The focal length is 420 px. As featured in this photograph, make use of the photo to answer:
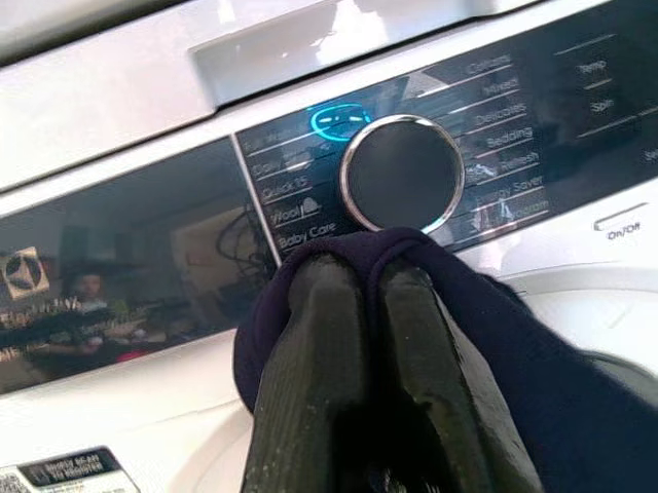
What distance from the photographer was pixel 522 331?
0.317 feet

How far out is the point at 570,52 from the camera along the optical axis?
18.9 centimetres

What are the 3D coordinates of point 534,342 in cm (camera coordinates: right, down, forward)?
(4.7, 2.4, 9.6)

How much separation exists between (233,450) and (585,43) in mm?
282

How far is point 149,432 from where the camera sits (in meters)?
0.225

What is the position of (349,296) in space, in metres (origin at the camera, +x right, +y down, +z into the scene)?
(0.003, 0.009, 0.070)

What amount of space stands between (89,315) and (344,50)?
0.171 metres

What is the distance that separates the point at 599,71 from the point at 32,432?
13.32 inches

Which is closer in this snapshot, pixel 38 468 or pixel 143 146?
pixel 143 146

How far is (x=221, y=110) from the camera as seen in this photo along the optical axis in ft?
0.610

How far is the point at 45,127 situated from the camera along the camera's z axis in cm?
17.3

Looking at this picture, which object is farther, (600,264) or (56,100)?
(600,264)

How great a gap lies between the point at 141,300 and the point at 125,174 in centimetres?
5.9

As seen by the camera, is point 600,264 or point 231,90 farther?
point 600,264

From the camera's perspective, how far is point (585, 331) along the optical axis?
250 millimetres

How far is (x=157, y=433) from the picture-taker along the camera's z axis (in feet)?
0.740

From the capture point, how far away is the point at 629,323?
0.250 metres

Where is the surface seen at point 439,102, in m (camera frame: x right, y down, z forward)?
(0.048, -0.063, 0.188)

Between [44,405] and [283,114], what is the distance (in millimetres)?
192

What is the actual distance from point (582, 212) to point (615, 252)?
0.035 m

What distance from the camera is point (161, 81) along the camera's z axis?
0.173 metres
